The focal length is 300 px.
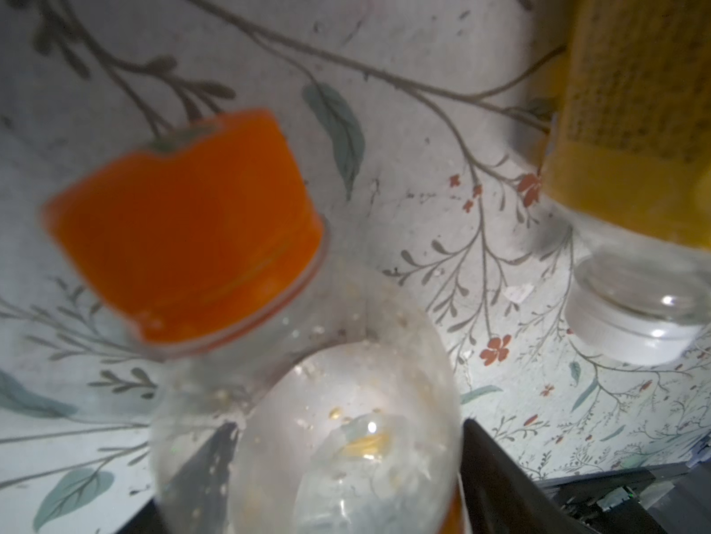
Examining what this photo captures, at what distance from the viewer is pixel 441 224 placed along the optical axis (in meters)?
0.097

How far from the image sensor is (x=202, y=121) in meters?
0.063

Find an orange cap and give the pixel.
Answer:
(196, 232)

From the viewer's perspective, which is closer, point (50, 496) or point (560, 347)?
point (50, 496)

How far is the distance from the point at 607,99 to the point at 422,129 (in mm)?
38

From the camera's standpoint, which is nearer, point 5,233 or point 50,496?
point 5,233

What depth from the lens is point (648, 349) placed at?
0.086 meters

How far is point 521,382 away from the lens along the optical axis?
0.166 meters

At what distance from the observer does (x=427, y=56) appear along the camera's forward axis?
7.2cm

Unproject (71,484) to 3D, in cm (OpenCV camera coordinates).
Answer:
(-9.4, 6.7, 9.5)

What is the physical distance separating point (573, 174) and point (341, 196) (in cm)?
5.6

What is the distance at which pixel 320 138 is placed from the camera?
0.073 meters

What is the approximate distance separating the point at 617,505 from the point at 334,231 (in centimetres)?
44.0

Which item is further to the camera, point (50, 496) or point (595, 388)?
point (595, 388)

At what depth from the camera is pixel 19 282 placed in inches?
2.54

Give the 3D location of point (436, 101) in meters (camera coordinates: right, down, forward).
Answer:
(0.021, -0.040, 0.078)

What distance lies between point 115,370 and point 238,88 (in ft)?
0.257

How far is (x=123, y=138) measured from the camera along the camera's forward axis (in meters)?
0.059
